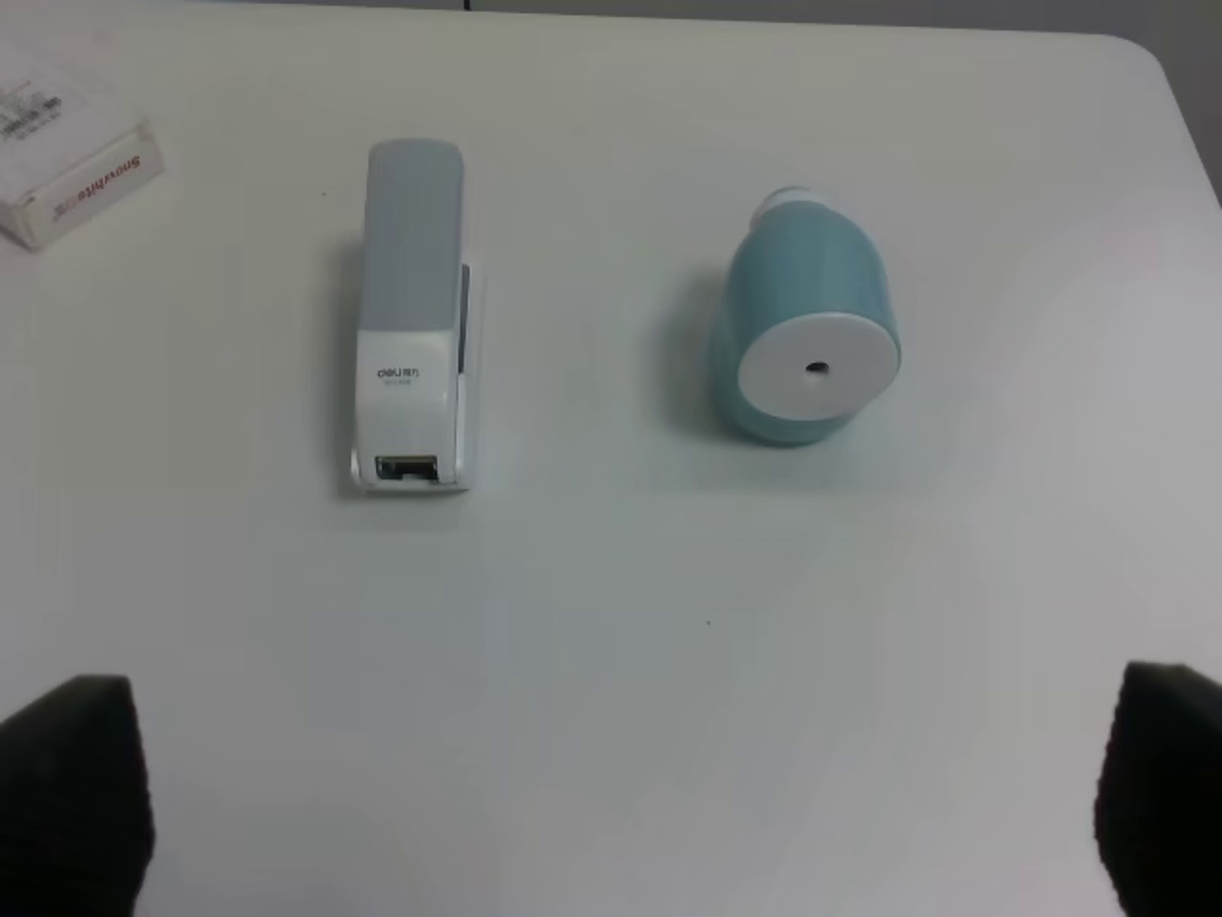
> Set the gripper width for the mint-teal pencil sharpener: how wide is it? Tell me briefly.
Somewhere near 7.1 cm.
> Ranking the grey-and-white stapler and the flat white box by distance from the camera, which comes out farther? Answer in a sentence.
The flat white box is more distant.
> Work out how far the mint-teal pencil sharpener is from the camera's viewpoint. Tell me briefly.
41.0 cm, roughly.
